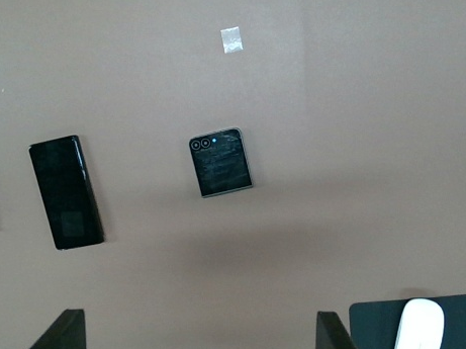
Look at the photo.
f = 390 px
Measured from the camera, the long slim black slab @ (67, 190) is 555 mm away.
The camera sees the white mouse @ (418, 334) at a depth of 545 mm.
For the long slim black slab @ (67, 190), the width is 74 mm.
